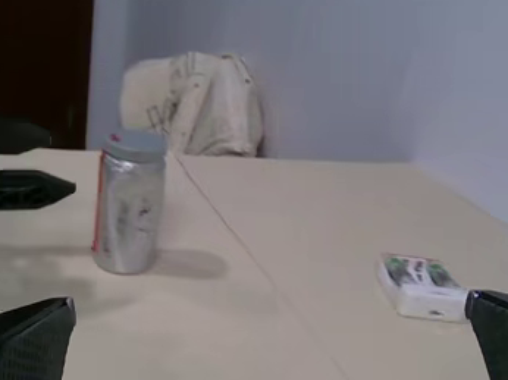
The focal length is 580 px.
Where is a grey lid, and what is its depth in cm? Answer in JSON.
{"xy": [144, 147], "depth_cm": 44.0}
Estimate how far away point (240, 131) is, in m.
1.317
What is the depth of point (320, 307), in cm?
49.9
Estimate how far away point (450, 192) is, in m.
0.831
